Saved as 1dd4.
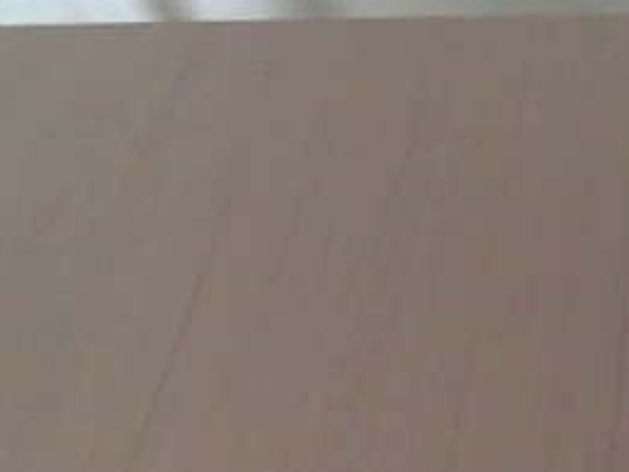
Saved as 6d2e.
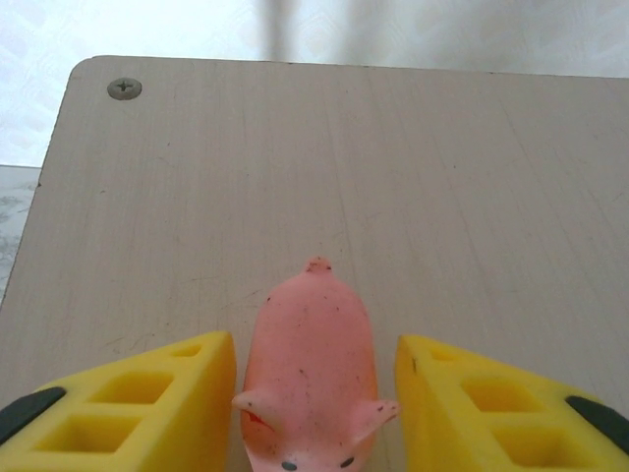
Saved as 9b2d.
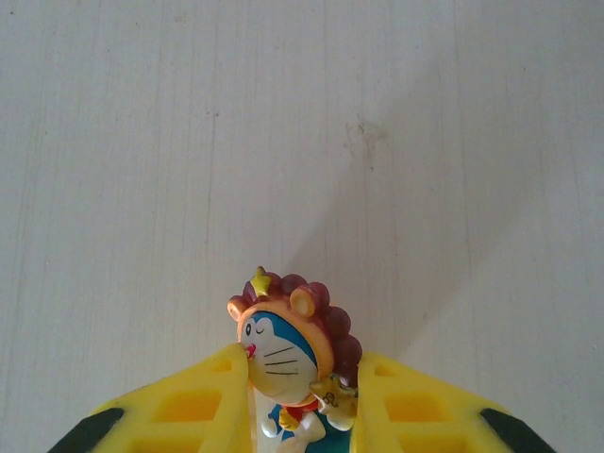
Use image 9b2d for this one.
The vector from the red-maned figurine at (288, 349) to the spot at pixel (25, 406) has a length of 3.6 inches.
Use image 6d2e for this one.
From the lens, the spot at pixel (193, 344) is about 3.3 inches away.
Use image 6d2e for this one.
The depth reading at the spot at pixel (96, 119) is 5.3 inches.
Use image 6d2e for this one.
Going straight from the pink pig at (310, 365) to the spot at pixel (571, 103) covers 7.0 inches.
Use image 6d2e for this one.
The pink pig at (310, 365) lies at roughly 3.0 inches from the camera.
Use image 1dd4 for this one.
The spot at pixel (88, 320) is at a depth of 7.4 inches.
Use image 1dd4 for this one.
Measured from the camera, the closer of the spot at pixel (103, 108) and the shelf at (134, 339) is the shelf at (134, 339).
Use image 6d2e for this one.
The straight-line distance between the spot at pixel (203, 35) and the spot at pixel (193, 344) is 14.0 inches.
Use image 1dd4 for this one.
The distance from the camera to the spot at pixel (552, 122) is 7.6 inches.
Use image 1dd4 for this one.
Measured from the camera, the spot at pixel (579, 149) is 7.3 inches away.
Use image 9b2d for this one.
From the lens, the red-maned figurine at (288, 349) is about 3.4 inches away.
